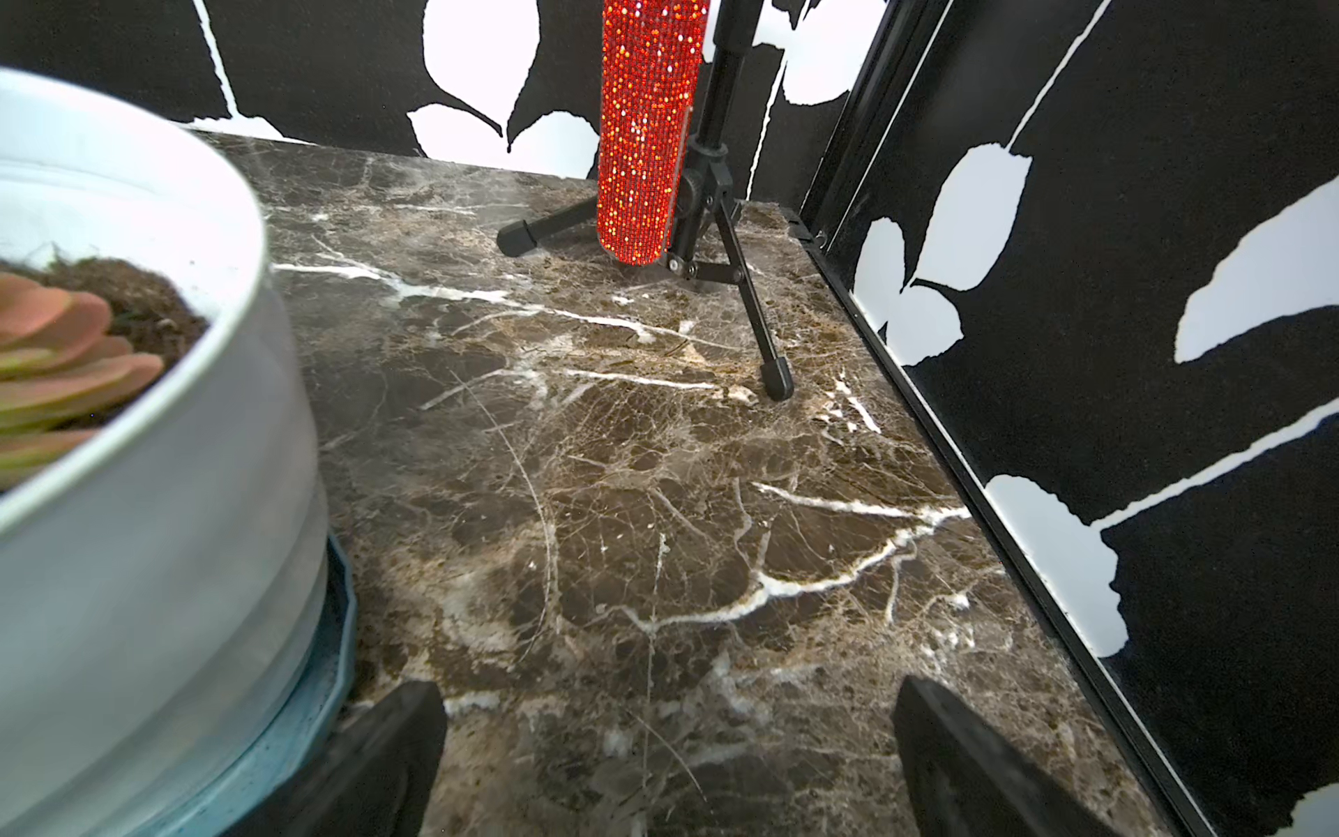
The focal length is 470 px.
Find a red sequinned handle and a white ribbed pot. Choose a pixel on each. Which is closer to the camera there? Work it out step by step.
Red sequinned handle: pixel (653, 30), depth ≈ 16.4 cm
White ribbed pot: pixel (164, 536), depth ≈ 6.3 cm
Comparison: 6.3 < 16.4
Closer: white ribbed pot
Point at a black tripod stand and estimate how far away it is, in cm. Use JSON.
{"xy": [704, 181], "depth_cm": 25.1}
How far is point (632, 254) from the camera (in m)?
0.238
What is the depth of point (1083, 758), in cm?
17.8
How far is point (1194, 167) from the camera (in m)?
0.222
